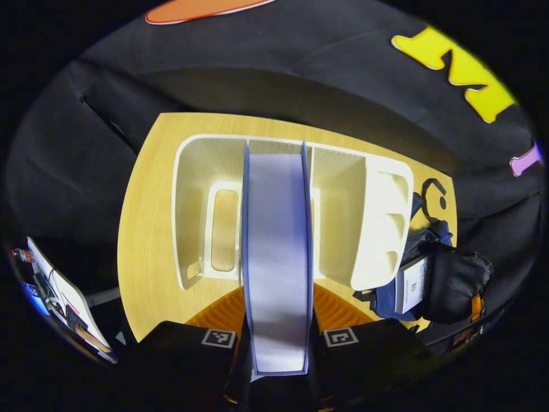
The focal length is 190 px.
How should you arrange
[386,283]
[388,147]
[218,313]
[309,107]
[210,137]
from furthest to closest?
[388,147]
[309,107]
[386,283]
[210,137]
[218,313]

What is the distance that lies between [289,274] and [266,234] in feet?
0.104

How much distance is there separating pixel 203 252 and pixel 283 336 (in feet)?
0.938

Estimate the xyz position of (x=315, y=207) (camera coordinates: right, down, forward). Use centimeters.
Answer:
(9.1, 0.4, 39.7)

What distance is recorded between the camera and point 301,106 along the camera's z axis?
1.153 ft

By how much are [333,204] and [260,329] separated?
0.283m

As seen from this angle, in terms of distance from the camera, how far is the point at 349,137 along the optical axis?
17.39 inches

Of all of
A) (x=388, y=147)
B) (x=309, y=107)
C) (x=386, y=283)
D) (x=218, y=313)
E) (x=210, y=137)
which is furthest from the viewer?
(x=388, y=147)

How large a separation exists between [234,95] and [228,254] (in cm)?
39.8

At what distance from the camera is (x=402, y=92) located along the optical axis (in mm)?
213

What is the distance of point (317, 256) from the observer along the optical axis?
380 millimetres

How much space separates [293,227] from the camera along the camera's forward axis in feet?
0.366

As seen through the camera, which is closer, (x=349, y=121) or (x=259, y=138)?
(x=259, y=138)

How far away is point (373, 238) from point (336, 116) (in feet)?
1.061

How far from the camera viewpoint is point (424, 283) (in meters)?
0.361

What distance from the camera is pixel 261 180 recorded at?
119mm

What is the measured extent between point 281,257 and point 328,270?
0.264m

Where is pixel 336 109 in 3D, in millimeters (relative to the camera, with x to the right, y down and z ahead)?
(136, -248, 334)

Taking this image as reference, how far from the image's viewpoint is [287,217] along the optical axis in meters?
0.113

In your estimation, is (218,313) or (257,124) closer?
(218,313)

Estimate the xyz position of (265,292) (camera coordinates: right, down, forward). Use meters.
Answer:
(-0.006, 0.061, 0.101)

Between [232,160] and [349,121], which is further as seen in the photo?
[349,121]

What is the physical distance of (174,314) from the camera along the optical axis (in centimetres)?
30.3
